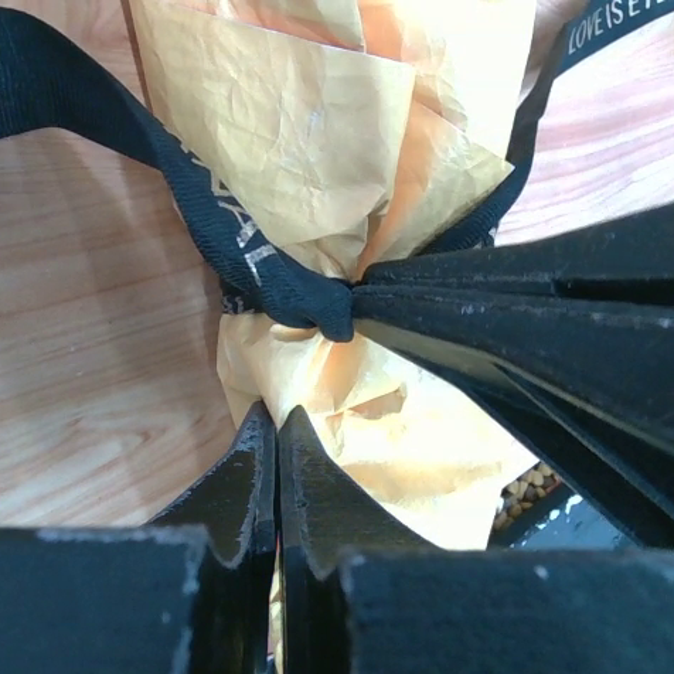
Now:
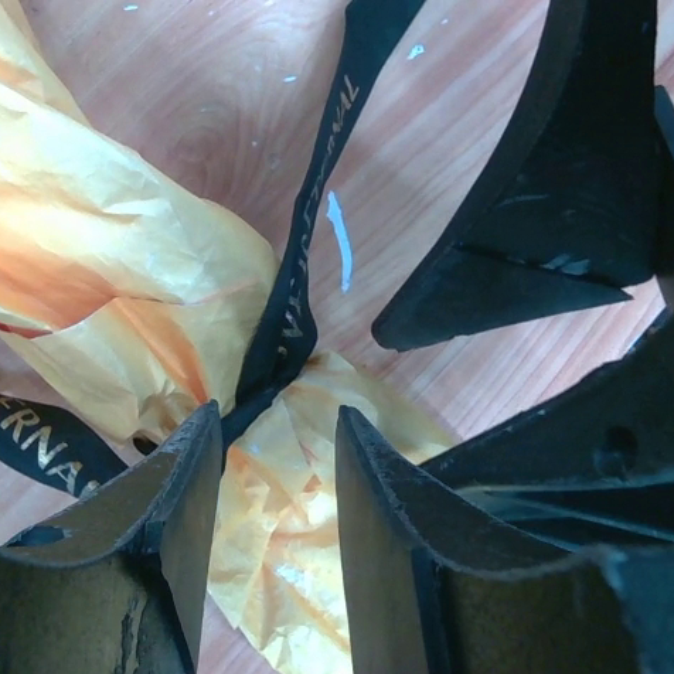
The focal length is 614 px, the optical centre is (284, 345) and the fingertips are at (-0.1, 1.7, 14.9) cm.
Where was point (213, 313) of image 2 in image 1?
[472, 162]
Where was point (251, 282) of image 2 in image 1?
[499, 162]
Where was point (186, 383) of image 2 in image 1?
[379, 221]
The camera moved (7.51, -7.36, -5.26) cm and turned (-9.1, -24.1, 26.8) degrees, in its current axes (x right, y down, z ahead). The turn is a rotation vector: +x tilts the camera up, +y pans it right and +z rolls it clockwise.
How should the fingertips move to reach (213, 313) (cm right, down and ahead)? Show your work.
In image 1: (472, 162)
Lens distortion: small
With the camera's turn undone = (472, 162) rotated by (9.1, 24.1, -26.8) degrees = (661, -166)
Disparity in y = -166 − 313 = -479 px
Pixels from centre = -166 − 345 = -511 px
Depth = (focal length × move down − pixels from centre × move ahead) ÷ disparity = (614 × (-7.36) − (-511) × (-5.26)) ÷ (-479) = (-4519.04 − 2687.86) ÷ (-479) = -7206.9 ÷ (-479) = 15.0 cm
Right of the camera = (x − centre x) × depth ÷ focal length = (213 − 284) × 15.0 ÷ 614 = -1.7 cm
Down from the camera = (y − centre y) × depth ÷ focal length = (313 − 345) × 15.0 ÷ 614 = -0.8 cm
Offset = (right, down, depth) − fingertips = (-1.7, -0.8, 15.0) − (-0.1, 1.7, 14.9) = (-1.6, -2.5, 0.1) cm
Would the fingertips close on that exact spot? no
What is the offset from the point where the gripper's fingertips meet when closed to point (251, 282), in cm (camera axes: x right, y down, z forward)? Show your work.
In image 1: (499, 162)
Lens distortion: small
With the camera's turn undone = (499, 162) rotated by (9.1, 24.1, -26.8) degrees = (700, -194)
Disparity in y = -194 − 282 = -476 px
Pixels from centre = -194 − 345 = -539 px
Depth = (focal length × move down − pixels from centre × move ahead) ÷ disparity = (614 × (-7.36) − (-539) × (-5.26)) ÷ (-476) = (-4519.04 − 2835.14) ÷ (-476) = -7354.18 ÷ (-476) = 15.4 cm
Right of the camera = (x − centre x) × depth ÷ focal length = (251 − 284) × 15.4 ÷ 614 = -0.8 cm
Down from the camera = (y − centre y) × depth ÷ focal length = (282 − 345) × 15.4 ÷ 614 = -1.6 cm
Offset = (right, down, depth) − fingertips = (-0.8, -1.6, 15.4) − (-0.1, 1.7, 14.9) = (-0.7, -3.3, 0.5) cm
Would the fingertips close on that exact spot? no
